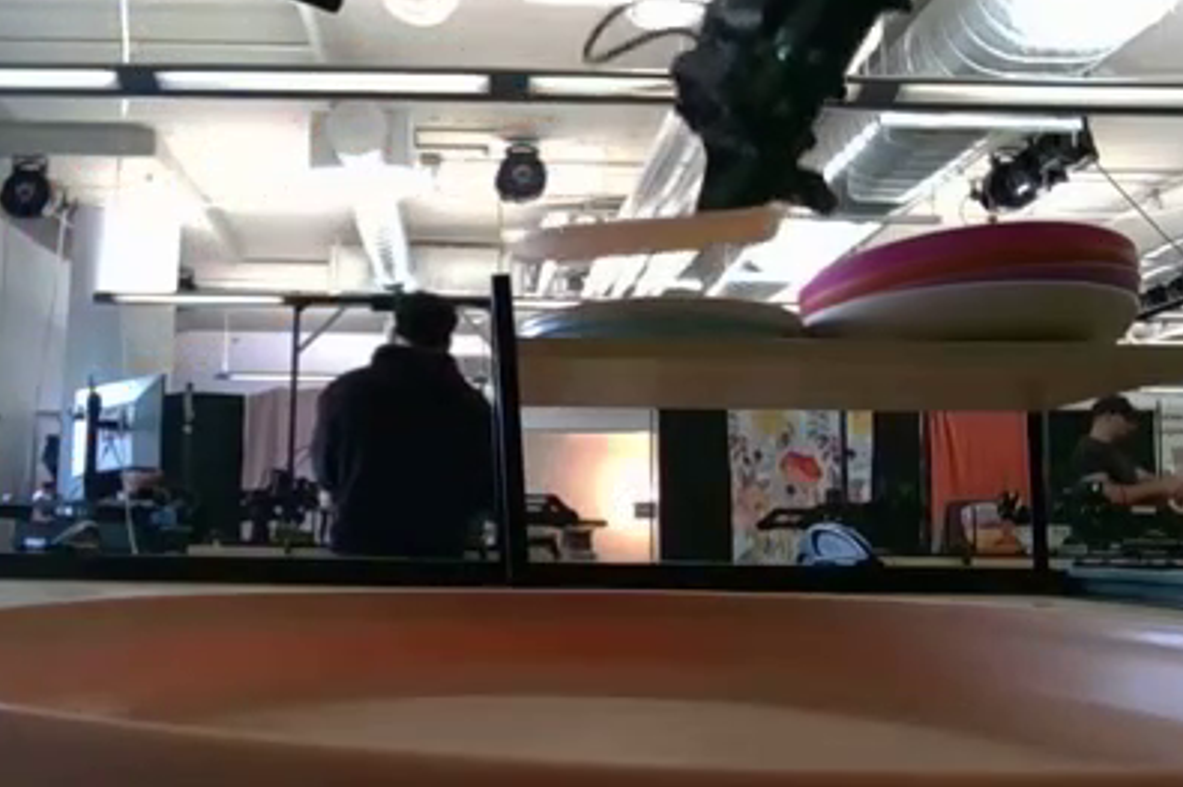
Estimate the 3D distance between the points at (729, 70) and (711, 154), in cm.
8.5
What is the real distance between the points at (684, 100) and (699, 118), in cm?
2.5
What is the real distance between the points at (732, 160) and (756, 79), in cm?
7.0
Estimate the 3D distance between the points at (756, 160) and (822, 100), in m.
0.069
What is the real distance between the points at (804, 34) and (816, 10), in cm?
1.9
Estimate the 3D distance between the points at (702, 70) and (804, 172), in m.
0.148
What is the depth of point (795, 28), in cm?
68.5
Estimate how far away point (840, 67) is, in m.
0.686
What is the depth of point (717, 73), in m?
0.629
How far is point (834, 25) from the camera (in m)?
0.676
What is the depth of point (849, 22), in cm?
67.6
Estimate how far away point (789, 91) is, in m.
0.679
